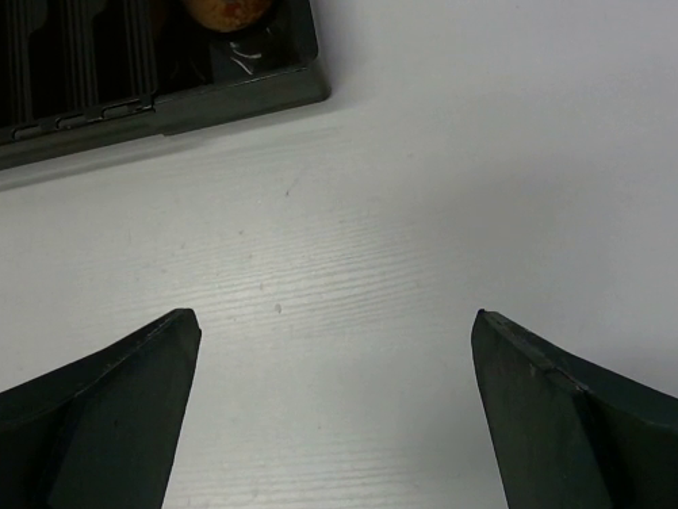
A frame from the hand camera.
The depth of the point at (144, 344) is 114 millimeters.
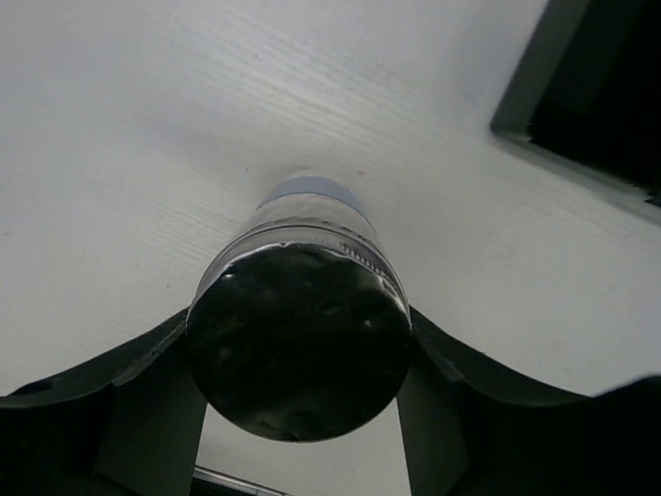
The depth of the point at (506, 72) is 278 millimeters.
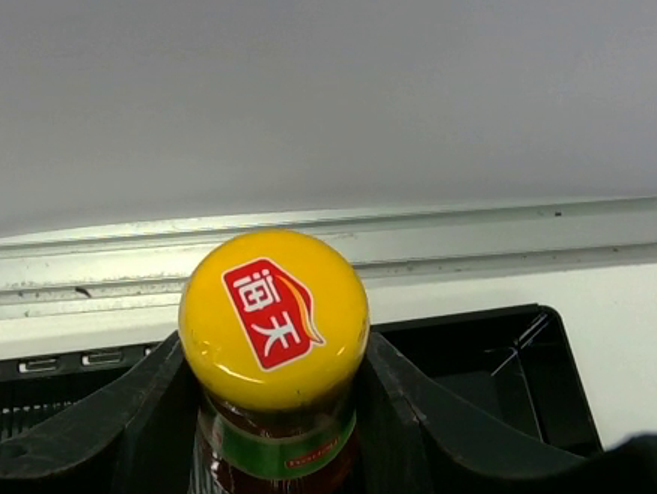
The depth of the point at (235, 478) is 150 millimeters.
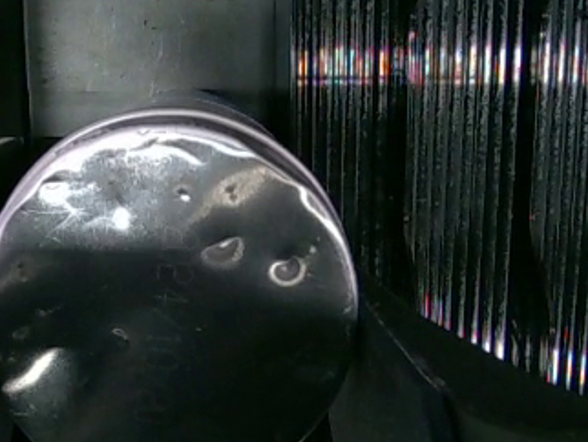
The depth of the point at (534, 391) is 83 millimeters.
